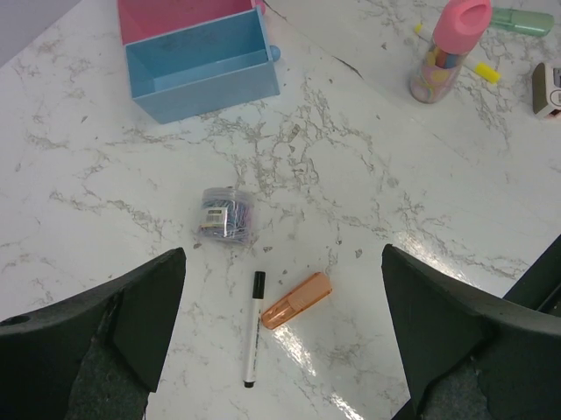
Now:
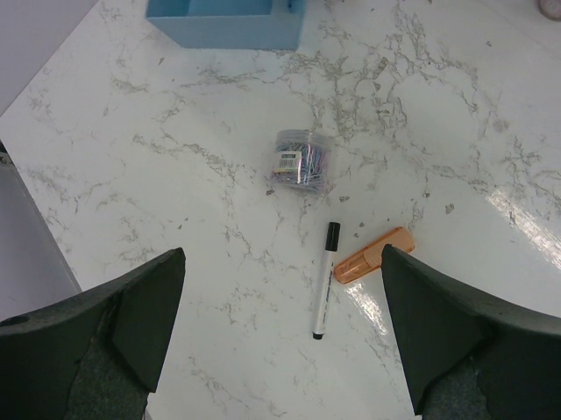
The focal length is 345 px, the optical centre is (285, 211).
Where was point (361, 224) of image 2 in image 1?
[284, 271]
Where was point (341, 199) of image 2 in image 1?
[265, 249]
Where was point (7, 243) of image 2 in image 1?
out of view
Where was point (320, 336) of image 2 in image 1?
[251, 384]
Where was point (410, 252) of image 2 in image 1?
[329, 294]
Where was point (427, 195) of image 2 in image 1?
[339, 242]
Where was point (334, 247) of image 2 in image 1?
[260, 294]
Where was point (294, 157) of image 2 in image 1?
[220, 212]
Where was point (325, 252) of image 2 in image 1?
[252, 300]
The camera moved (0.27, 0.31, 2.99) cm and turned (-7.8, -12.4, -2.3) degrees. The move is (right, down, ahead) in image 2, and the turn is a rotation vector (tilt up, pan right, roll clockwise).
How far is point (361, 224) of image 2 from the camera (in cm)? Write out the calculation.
In image 1: (284, 271)
Lens distortion: small
Corrected for the turn = (284, 271) rotated by (7.8, 12.4, 2.3) degrees = (358, 226)
Shift in x = 358 - 361 = -3 px, too small to triangulate
Depth by eye ~ 36.0 cm
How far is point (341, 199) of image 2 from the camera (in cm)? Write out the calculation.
In image 1: (265, 249)
Lens distortion: small
Corrected for the turn = (265, 249) rotated by (7.8, 12.4, 2.3) degrees = (340, 203)
Shift in y = 203 - 199 = 4 px, too small to triangulate
Depth by eye ~ 37.0 cm
